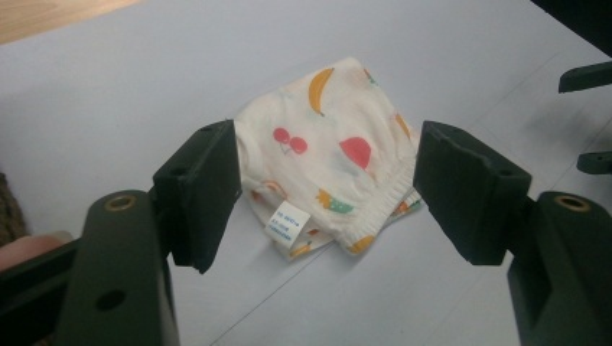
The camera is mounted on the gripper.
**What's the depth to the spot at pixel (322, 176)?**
roughly 23.4 cm

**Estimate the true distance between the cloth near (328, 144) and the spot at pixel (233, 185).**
roughly 16.1 cm

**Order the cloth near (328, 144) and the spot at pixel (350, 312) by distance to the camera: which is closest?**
the spot at pixel (350, 312)

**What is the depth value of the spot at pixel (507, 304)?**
roughly 23.8 cm

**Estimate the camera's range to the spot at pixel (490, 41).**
roughly 37.4 cm

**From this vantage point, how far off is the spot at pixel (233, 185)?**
roughly 10.7 cm

